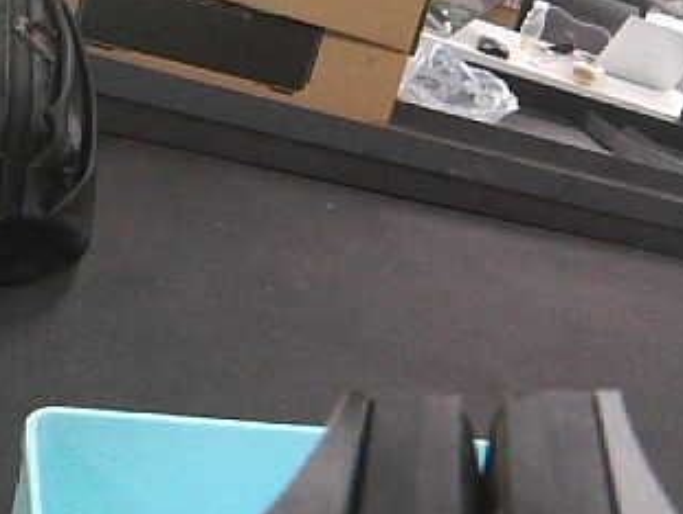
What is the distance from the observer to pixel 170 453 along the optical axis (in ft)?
1.66

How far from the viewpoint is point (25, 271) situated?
2.530 ft

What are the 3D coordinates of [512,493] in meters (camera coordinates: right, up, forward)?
(0.015, -0.020, 0.094)

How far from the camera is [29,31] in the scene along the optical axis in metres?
0.79

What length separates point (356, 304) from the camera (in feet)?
2.96

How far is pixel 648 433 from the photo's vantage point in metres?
0.85

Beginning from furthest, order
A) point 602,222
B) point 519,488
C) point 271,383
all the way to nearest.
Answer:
point 602,222 > point 271,383 > point 519,488

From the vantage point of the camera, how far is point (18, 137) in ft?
2.33

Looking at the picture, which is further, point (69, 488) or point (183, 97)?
point (183, 97)

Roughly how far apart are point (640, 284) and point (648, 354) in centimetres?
19.1

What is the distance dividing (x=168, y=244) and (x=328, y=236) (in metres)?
0.17

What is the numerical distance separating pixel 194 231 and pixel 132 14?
0.765 feet

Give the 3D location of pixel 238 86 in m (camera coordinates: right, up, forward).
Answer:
(-0.103, 0.170, 1.085)

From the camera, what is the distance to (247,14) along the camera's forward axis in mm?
1058

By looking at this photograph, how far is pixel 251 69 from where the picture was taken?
1081mm

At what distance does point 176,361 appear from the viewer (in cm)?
74.4

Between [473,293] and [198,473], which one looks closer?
[198,473]

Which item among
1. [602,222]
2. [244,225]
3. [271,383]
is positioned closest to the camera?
[271,383]

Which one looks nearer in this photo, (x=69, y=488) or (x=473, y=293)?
(x=69, y=488)

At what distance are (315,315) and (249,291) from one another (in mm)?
55

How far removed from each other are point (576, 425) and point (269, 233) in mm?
884

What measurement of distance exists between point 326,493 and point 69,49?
737 mm

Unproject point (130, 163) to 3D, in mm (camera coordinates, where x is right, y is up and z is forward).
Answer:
(-196, 88, 1039)
